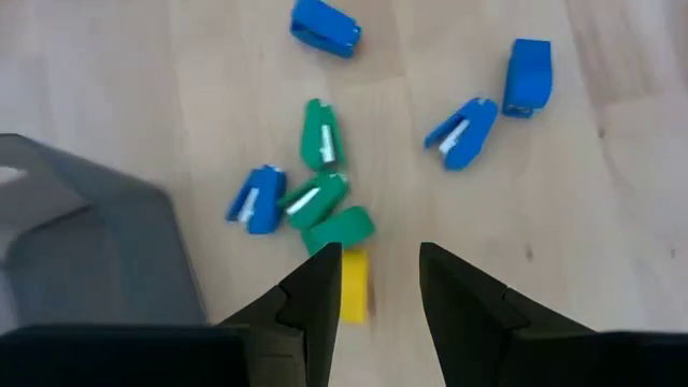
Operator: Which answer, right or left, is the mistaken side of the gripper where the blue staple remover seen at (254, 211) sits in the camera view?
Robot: right
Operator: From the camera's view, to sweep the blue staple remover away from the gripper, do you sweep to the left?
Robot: yes
